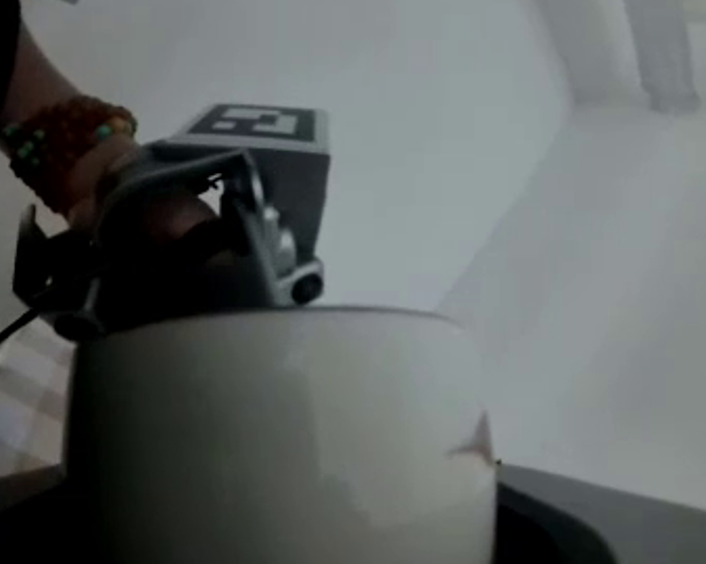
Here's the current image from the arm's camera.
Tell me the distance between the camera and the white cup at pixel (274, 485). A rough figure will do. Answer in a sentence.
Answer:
I'd estimate 49 mm.
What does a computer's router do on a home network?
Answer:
Passes data between devices and the internet
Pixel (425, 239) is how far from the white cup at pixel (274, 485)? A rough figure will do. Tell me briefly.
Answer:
Estimated: 674 mm.
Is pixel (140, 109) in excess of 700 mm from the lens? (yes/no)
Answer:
No.
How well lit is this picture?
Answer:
Dim, with dark shadows
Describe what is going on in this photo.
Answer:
A pale, rounded cup-like object fills the lower part of the view, seen from close up and low down. Behind it, a hand with a beaded band at the wrist holds a dark device with a black-and-white square marker on top. Plain pale walls and ceiling fill the background.
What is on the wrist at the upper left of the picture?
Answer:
It is a reddish-brown beaded bracelet with some green beads.
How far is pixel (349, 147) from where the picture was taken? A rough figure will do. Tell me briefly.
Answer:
Looks like 537 mm.
